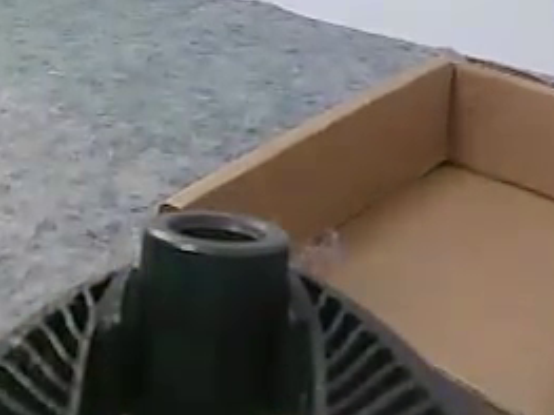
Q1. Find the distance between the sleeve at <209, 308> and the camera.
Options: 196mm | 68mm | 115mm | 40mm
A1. 115mm

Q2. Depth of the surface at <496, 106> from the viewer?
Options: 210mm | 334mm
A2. 334mm

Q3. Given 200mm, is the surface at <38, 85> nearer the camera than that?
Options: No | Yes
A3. No

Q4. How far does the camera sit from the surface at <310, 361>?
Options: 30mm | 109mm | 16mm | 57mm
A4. 109mm

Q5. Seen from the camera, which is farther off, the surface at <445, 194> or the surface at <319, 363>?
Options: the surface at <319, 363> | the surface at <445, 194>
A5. the surface at <445, 194>

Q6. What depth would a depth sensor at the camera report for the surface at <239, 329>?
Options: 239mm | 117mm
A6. 117mm

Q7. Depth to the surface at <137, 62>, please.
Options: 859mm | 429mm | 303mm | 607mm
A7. 429mm

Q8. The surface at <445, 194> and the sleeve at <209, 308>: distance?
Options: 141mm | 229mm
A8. 229mm

